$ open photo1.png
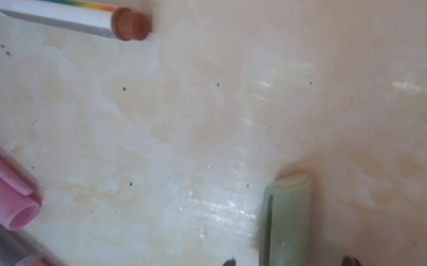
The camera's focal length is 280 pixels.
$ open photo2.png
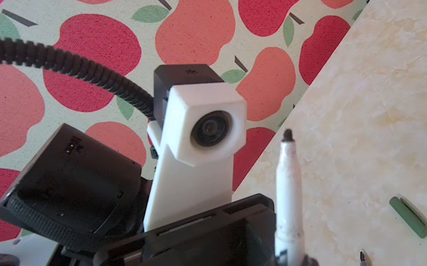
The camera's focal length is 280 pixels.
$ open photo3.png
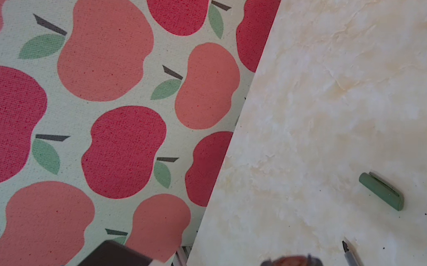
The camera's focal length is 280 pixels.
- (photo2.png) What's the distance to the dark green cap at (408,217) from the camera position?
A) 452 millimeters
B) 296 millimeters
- B
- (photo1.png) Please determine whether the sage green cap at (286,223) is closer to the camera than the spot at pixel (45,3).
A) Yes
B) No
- A
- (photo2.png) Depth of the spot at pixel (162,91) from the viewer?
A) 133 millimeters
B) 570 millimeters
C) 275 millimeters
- A
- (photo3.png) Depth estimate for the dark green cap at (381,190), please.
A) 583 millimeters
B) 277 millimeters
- B
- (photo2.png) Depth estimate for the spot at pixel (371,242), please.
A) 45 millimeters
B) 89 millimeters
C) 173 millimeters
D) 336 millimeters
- D
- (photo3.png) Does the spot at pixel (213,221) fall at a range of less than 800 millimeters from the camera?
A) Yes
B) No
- A
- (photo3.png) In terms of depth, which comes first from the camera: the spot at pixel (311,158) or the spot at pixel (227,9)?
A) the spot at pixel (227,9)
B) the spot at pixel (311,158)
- B
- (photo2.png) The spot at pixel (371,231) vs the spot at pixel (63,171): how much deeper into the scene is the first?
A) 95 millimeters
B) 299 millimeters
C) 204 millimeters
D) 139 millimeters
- D
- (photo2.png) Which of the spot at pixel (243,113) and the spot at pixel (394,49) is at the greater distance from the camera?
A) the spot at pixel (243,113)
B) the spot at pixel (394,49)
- B
